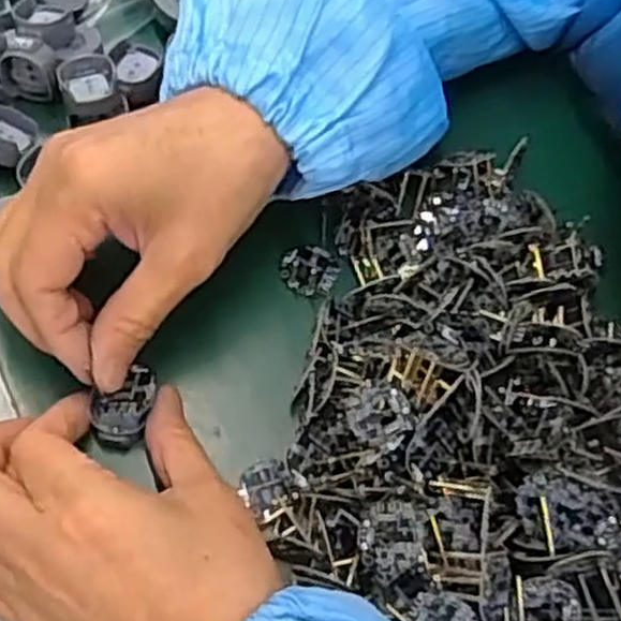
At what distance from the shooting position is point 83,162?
0.922ft

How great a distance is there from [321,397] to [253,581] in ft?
0.277

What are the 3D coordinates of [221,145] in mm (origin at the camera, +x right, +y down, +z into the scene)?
(-32, -57, 298)

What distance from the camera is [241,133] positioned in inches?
11.90

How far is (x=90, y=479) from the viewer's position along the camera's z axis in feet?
0.874

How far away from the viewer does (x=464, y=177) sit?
0.391m

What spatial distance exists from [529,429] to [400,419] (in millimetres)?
47

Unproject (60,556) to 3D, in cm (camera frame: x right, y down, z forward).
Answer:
(-8.0, 7.8, 25.9)

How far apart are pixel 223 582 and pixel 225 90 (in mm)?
171

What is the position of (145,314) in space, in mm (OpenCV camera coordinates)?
(-61, 2, 307)

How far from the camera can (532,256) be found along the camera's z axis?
36.5 cm

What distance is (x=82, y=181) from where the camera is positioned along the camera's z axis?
280 millimetres

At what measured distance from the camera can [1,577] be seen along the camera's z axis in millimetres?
272

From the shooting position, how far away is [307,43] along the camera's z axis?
30.6cm

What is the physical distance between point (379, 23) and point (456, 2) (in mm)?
56

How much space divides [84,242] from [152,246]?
24 millimetres

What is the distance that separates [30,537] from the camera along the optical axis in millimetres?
263

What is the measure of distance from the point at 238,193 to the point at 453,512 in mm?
138
